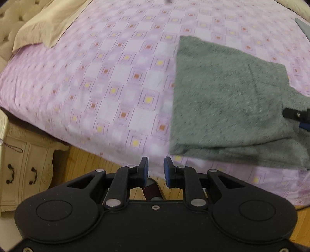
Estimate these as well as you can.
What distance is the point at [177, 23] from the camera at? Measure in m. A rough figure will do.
0.28 m

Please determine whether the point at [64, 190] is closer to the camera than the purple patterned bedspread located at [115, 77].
yes

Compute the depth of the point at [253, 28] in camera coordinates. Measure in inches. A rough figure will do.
10 in

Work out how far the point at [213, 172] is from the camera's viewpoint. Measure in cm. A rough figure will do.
10 cm

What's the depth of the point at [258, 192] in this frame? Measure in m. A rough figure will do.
0.06 m

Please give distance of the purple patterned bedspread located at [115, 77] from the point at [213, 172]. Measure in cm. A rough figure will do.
25 cm

